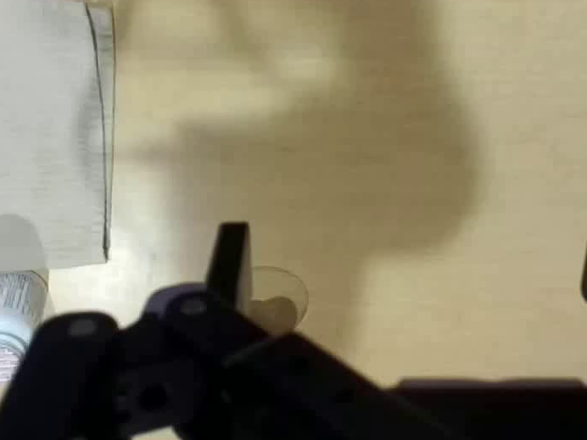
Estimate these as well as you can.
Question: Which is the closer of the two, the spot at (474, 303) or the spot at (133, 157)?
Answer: spot at (133, 157)

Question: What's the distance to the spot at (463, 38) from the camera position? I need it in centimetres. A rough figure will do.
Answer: 49

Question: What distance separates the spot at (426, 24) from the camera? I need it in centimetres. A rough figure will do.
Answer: 47

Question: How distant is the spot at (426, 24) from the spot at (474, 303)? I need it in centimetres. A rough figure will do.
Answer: 30

